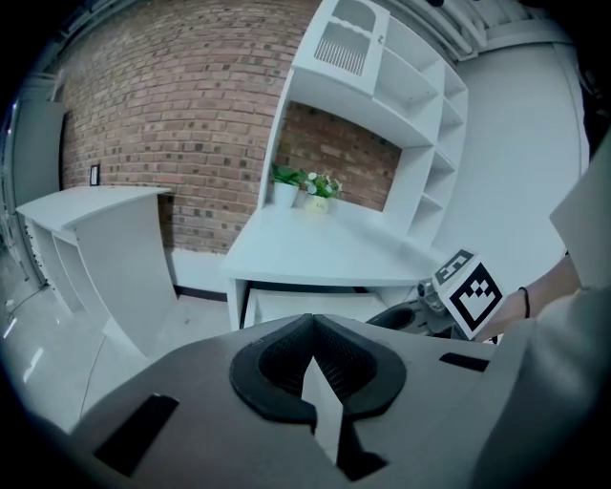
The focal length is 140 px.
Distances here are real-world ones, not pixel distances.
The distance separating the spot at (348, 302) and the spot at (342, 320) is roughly 0.290 m.
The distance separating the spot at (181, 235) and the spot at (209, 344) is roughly 0.982 m.
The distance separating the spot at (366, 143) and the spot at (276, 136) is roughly 0.576 m.
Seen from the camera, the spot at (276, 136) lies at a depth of 0.422 m.
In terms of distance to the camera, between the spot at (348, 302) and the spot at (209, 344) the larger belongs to the spot at (348, 302).
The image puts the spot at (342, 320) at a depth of 0.096 m.
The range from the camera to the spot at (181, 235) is 0.718 m.
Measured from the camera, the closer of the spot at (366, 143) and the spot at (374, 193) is the spot at (366, 143).
